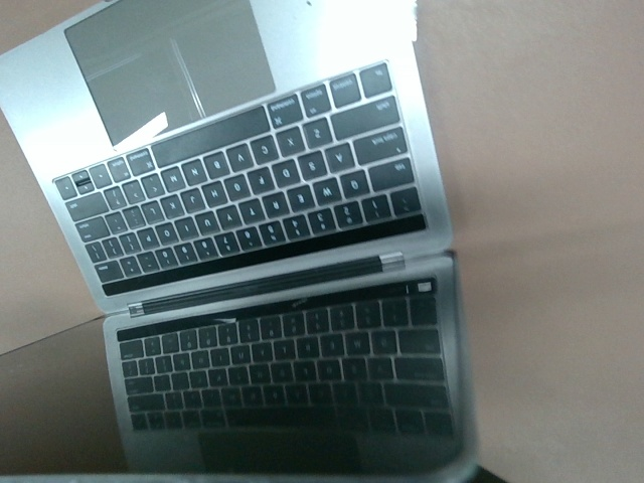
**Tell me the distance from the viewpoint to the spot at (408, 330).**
Approx. 25.1 cm

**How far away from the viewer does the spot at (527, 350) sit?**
Approx. 25.9 cm

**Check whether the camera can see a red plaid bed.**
No

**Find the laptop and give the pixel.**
(252, 181)

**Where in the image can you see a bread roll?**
The camera can't see the bread roll from here.

